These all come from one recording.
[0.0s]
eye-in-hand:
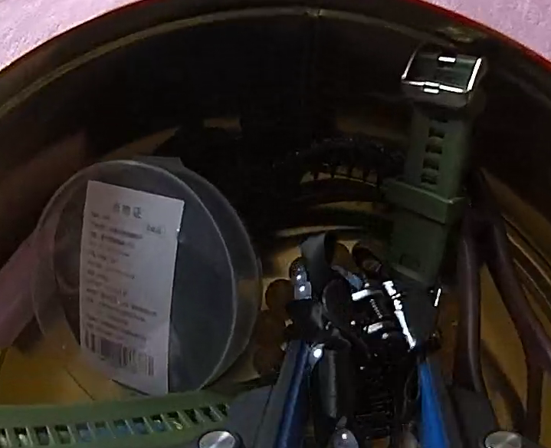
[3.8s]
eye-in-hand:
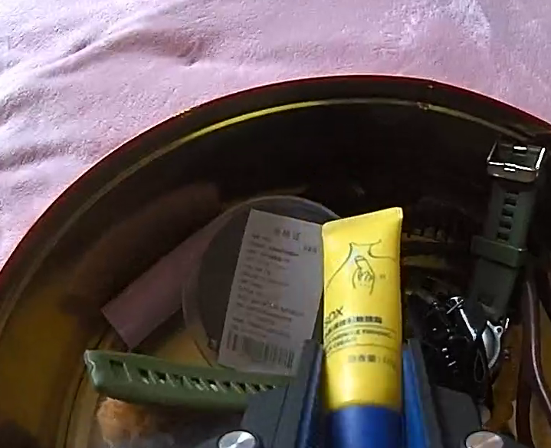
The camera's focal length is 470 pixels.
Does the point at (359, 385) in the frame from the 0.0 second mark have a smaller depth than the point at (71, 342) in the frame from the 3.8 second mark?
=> Yep
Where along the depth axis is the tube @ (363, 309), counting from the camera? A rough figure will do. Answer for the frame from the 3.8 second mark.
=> Roughly 121 millimetres
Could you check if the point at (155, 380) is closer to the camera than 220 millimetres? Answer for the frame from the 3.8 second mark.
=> Yep
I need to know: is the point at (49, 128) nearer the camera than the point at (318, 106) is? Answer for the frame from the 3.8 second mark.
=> Nope
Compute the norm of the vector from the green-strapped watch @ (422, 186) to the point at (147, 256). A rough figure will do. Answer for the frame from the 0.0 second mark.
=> Roughly 85 millimetres
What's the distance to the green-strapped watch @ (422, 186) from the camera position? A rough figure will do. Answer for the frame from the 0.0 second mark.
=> Roughly 140 millimetres
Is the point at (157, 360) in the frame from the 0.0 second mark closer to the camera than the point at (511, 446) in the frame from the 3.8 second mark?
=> Nope
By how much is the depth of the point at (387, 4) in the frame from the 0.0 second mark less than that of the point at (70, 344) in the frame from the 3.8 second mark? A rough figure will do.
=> 50 millimetres
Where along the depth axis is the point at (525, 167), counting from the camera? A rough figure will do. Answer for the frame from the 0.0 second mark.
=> Roughly 132 millimetres
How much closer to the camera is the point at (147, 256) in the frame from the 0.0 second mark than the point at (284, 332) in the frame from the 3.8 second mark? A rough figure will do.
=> 40 millimetres
